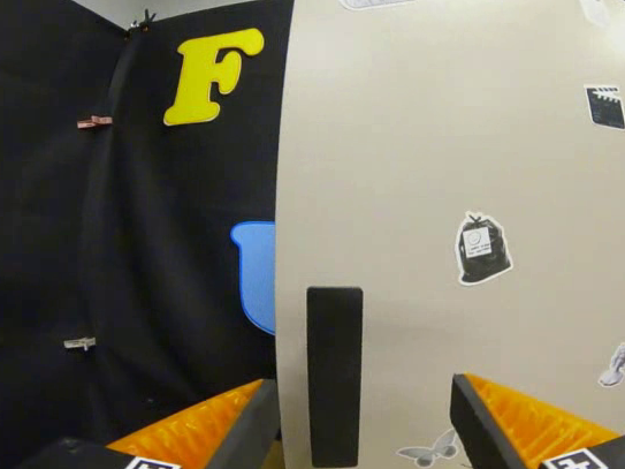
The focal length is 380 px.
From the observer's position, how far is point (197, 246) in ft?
2.935

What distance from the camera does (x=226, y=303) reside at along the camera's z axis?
0.864 metres

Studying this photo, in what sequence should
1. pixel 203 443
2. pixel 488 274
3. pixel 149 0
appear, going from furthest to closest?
1. pixel 149 0
2. pixel 488 274
3. pixel 203 443

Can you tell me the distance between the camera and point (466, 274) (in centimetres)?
23.5

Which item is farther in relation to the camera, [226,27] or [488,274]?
[226,27]

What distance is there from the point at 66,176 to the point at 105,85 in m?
0.384

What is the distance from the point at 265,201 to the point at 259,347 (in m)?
0.383

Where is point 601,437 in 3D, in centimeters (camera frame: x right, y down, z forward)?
(8.1, 7.1, 7.0)

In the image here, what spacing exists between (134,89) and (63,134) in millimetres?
274

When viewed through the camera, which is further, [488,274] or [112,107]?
[112,107]

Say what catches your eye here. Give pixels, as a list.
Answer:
- dark upright handle [335,375]
- smooth pale cabinet door [469,161]

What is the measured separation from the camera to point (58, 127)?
0.877 metres

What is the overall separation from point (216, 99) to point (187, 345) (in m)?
0.714

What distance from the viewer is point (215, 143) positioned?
2.952 ft

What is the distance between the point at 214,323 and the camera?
860 mm

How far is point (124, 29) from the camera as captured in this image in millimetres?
1085

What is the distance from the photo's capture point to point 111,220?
962 mm

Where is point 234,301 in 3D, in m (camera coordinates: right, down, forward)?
(-0.185, 0.178, 0.858)
